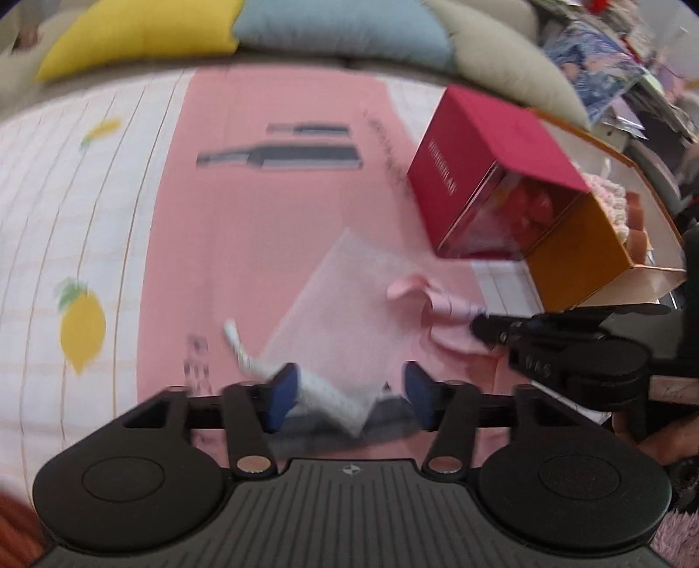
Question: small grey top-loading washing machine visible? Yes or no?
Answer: no

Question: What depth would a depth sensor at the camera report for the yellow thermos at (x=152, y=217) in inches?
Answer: no yellow thermos in this image

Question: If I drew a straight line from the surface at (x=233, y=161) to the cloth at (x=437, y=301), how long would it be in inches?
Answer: 9.3

